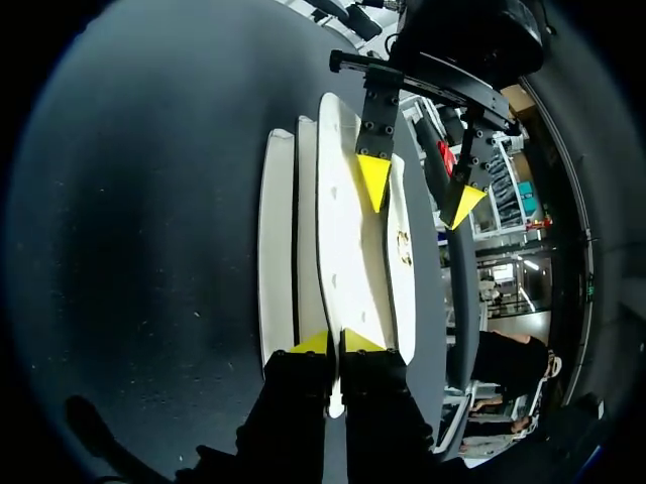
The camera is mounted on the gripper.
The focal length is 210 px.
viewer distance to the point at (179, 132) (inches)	4
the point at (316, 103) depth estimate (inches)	8
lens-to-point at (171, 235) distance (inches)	4
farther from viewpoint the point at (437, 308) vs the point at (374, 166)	point at (437, 308)
